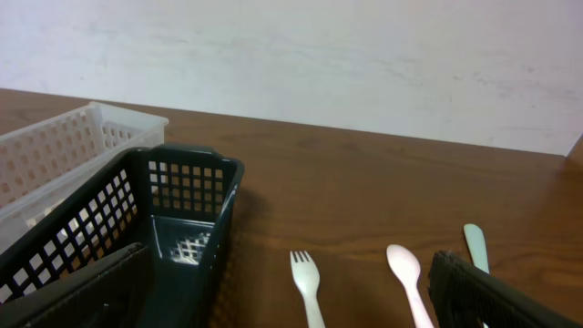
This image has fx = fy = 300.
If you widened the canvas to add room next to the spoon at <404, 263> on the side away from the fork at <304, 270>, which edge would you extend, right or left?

right

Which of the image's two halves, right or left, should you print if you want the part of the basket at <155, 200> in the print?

left

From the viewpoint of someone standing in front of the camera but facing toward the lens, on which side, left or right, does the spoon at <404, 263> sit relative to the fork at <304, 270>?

left

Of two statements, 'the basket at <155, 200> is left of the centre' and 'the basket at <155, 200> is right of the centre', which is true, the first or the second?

the first

